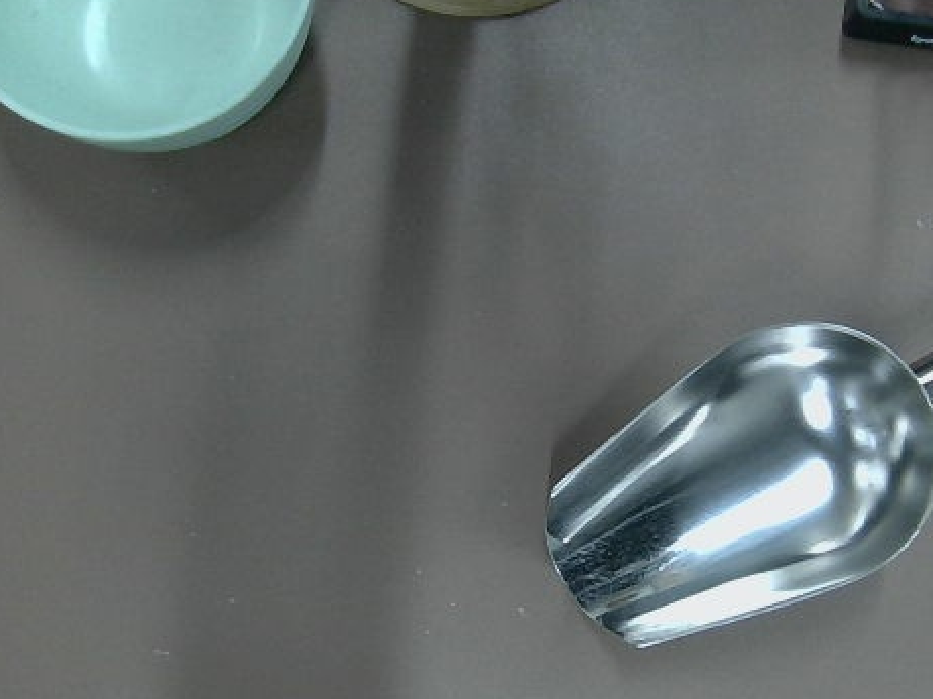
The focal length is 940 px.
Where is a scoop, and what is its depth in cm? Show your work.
Pixel: (783, 472)
Edge pixels: (828, 324), (903, 548)
Span in the image = √((903 - 828)² + (548 - 324)²) = 236 px
True span ≈ 8.4 cm
Depth = focal length · true span / span in the image = 940 · 8.4 / 236 = 33.5 cm
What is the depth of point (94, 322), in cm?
37.6
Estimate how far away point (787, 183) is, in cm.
38.1
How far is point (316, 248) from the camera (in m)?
0.378
